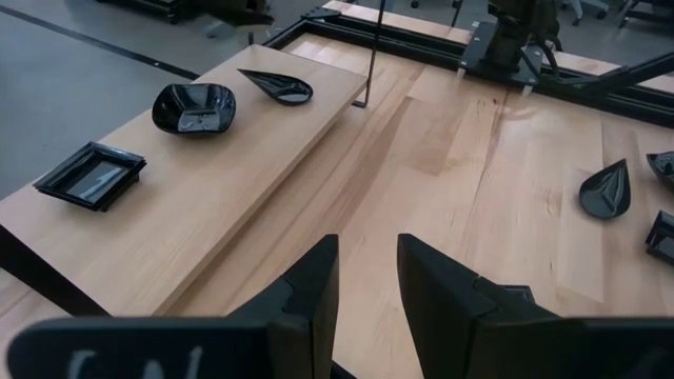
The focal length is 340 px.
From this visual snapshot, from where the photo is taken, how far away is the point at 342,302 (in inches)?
11.74

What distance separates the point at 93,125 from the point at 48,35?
130.5cm

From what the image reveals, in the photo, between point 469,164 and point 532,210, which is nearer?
point 532,210

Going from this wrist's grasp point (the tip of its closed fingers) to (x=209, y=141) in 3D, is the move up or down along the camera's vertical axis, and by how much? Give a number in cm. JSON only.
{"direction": "up", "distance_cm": 7.3}

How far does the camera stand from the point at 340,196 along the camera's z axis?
381mm

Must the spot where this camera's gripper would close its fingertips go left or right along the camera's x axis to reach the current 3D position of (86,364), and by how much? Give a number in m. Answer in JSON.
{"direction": "left", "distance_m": 0.036}

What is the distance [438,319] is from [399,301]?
0.793ft

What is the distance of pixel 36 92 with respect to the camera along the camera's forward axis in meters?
1.970

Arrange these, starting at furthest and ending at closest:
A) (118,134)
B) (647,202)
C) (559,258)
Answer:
(647,202)
(118,134)
(559,258)

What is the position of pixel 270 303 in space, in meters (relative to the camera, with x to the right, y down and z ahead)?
(-0.013, 0.021, 0.063)

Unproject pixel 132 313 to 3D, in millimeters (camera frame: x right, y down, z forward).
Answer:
(-146, 85, 237)

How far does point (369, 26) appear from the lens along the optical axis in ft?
2.152

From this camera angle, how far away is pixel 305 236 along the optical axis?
343mm

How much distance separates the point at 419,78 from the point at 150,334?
0.588m

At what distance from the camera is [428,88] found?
54.3 centimetres

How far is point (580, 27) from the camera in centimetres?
293.0

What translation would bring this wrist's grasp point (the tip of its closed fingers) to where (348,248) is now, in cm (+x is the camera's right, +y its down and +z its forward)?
(-0.2, 3.6, 22.6)

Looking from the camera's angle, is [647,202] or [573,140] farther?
[573,140]

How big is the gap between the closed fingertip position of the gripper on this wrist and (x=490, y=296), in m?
0.049

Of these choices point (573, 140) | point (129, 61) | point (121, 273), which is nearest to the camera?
point (121, 273)

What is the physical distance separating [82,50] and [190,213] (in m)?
2.787

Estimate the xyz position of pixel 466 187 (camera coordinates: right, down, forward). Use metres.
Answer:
(0.148, -0.005, 0.399)

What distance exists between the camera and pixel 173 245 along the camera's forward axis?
0.905 feet

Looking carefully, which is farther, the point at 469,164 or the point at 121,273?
the point at 469,164

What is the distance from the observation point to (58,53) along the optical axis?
228.7 cm

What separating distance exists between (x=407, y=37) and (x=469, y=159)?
0.315 meters

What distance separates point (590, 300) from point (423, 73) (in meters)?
0.412
